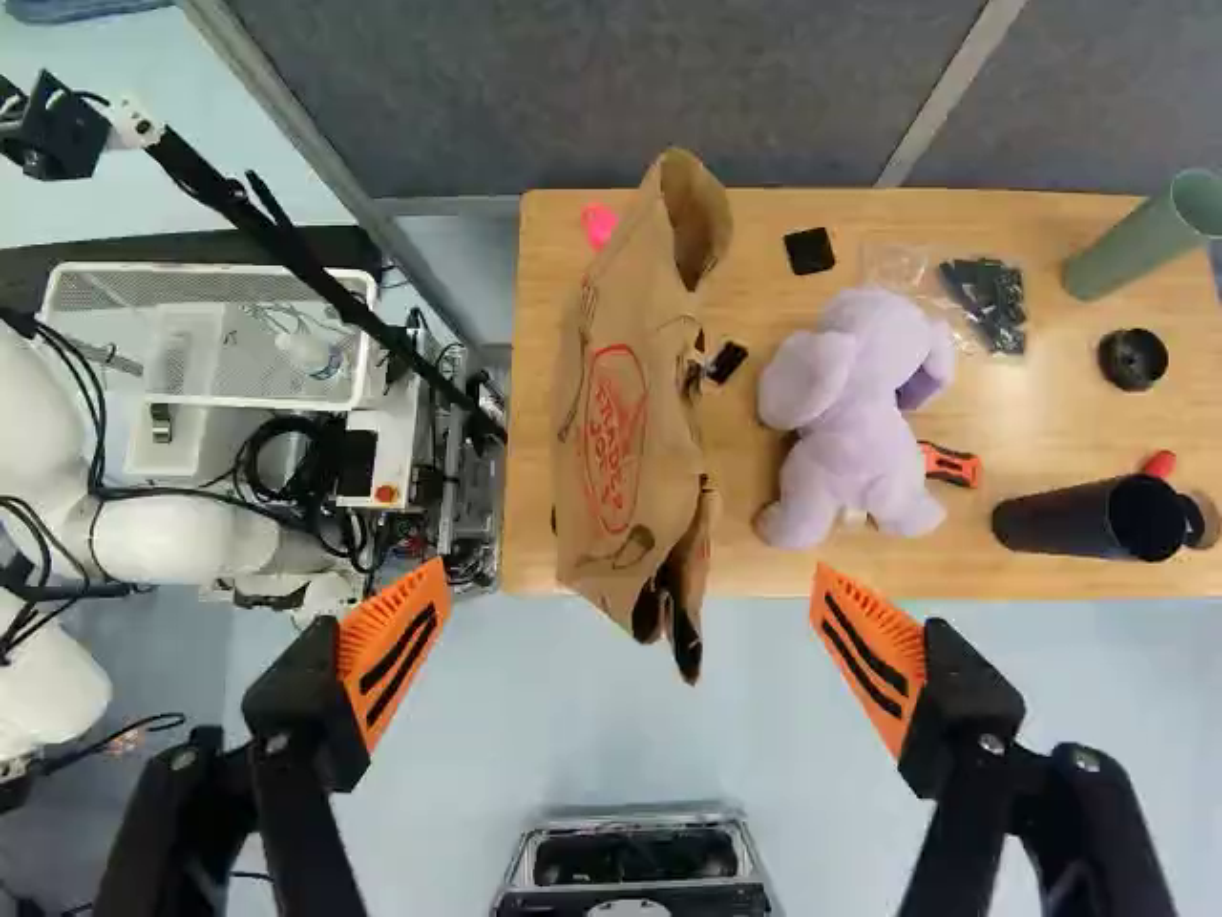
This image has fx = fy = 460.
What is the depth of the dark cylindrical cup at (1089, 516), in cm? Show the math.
Physical span ≈ 7.4 cm
Edges: (1089, 484), (1089, 554)
Span in the image = 554 - 484 = 70 px
Depth = focal length · physical span / span in the image = 460 · 7.4 / 70 = 48.6 cm
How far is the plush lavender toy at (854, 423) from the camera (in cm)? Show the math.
Physical span ≈ 25.5 cm
Edges: (853, 515), (856, 286)
Span in the image = √((856 - 853)² + (515 - 286)²) = 229 px
Depth = focal length · physical span / span in the image = 460 · 25.5 / 229 = 51.2 cm
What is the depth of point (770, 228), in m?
0.672
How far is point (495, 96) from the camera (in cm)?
57.8
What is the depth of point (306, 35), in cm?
49.8
